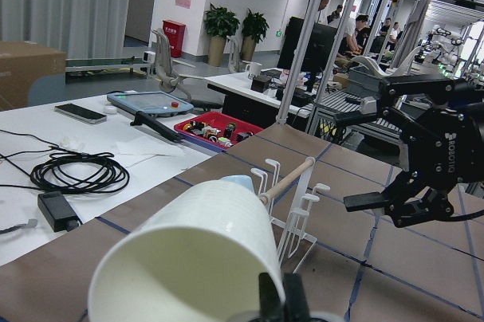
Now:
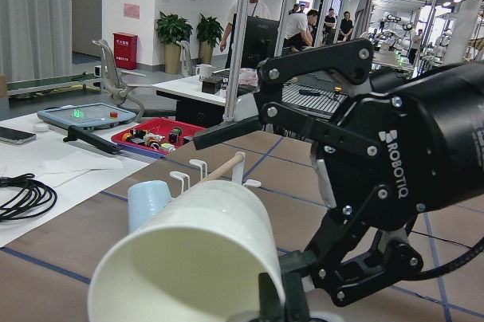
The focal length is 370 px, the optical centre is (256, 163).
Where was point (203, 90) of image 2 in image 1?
[253, 88]
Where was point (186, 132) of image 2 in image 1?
[239, 128]
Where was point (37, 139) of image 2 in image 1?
[107, 120]
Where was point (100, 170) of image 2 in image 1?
[164, 156]
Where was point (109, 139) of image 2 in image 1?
[172, 127]
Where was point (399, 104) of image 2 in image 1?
moved
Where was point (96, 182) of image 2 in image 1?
[162, 168]
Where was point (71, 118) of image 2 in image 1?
[137, 104]
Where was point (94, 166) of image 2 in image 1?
[159, 151]
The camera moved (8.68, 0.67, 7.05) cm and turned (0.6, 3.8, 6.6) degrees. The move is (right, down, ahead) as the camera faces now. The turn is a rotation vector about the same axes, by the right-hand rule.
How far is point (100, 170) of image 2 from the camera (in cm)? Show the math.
In image 1: (164, 156)
Lens distortion: small
Without the rotation = (164, 156) rotated by (-0.6, -3.8, -6.6) degrees = (138, 172)
Shift in x = 138 - 100 = 38 px
Pixels from centre = 138 - 256 = -118 px
Depth = (focal length * move right - pixels from centre * move ahead) / shift = (370 * 8.68 - (-118) * 7.05) / 38 = (3211.6 - (-831.9)) / 38 = 4043.5 / 38 = 106.4 cm
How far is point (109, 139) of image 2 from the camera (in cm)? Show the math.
In image 1: (172, 127)
Lens distortion: small
Without the rotation = (172, 127) rotated by (-0.6, -3.8, -6.6) degrees = (142, 142)
Shift in x = 142 - 109 = 33 px
Pixels from centre = 142 - 256 = -114 px
Depth = (focal length * move right - pixels from centre * move ahead) / shift = (370 * 8.68 - (-114) * 7.05) / 33 = (3211.6 - (-803.7)) / 33 = 4015.3 / 33 = 121.7 cm
